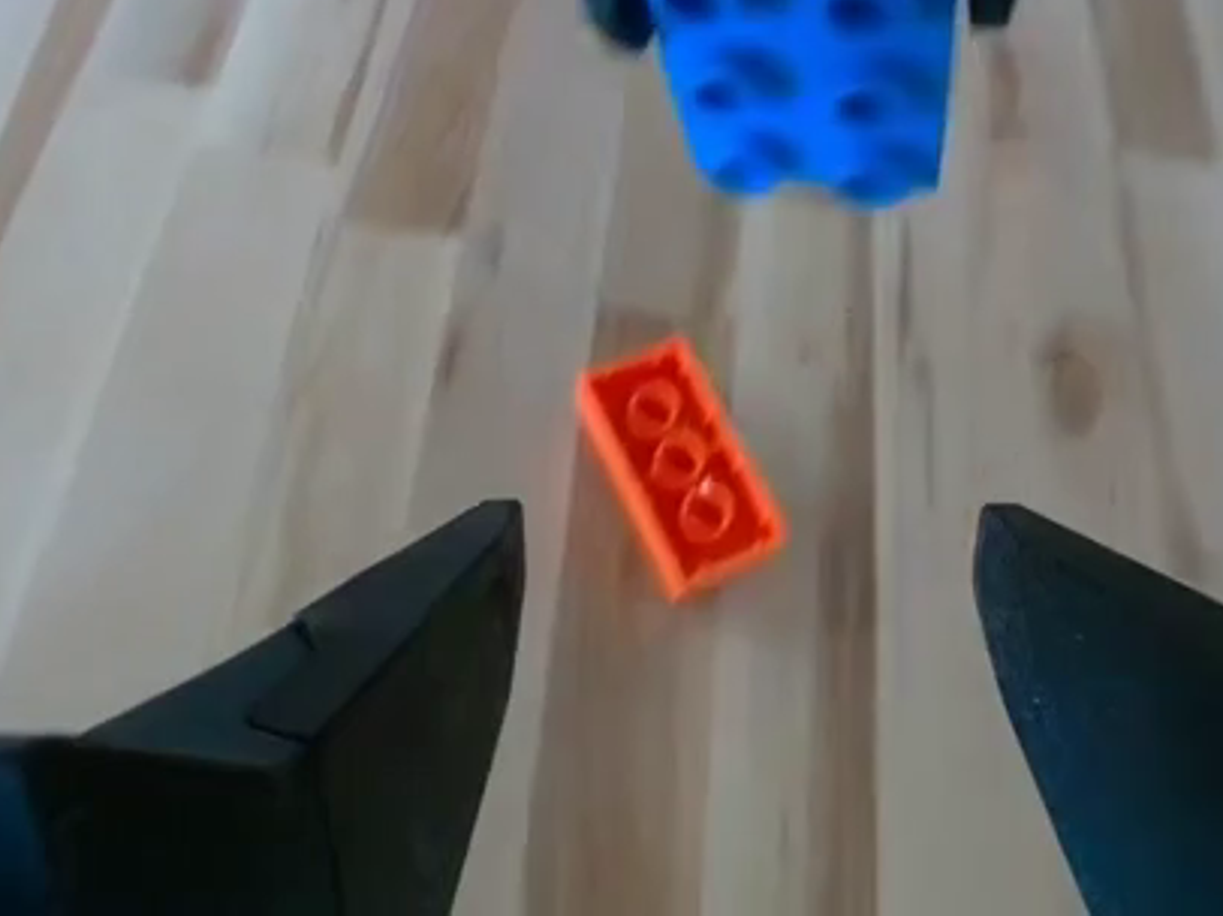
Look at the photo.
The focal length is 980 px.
How wide is the orange block at pixel (694,495), for grasping purposes?
3.5 cm
What is the longest dimension of the orange block at pixel (694,495)?
6.5 cm
what is distance of the orange block at pixel (694,495) to the camera
25.8 cm
